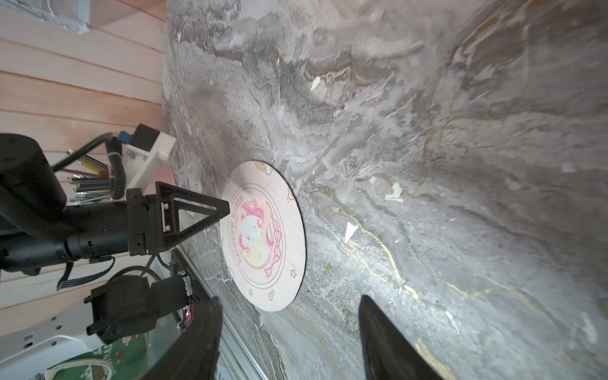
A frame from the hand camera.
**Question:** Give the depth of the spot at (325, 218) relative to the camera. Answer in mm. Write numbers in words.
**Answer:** two hundred four millimetres

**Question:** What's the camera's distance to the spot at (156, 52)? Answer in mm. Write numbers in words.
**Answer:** five hundred twenty-four millimetres

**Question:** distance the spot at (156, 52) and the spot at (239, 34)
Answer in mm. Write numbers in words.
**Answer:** three hundred seventy-five millimetres

